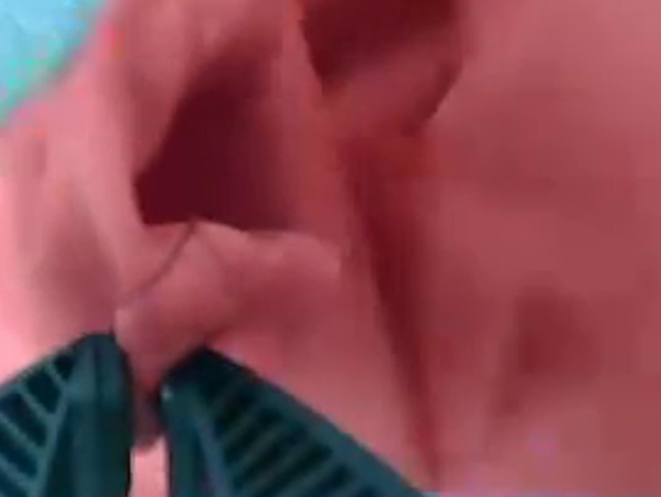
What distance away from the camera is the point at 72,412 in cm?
11.4

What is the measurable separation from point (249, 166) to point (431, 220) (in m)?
0.029

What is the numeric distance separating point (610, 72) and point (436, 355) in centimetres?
4.6

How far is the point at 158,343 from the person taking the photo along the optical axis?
0.128 m

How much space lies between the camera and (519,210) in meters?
0.158

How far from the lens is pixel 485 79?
157mm

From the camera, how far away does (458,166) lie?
16.0cm

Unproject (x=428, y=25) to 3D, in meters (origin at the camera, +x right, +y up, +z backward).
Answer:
(0.014, 0.032, -0.162)

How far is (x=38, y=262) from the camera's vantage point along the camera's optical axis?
0.459 ft

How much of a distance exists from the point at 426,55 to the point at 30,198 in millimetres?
60

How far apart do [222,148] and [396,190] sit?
28 millimetres

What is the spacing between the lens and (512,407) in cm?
16.5

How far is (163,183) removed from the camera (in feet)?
0.483

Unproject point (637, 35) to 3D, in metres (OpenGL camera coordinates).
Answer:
(0.039, 0.027, -0.148)

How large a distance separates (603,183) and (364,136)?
3.3cm

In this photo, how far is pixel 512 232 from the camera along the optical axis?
159 millimetres

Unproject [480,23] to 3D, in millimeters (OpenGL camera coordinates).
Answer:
(21, 31, -157)

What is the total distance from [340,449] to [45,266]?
2.00 inches
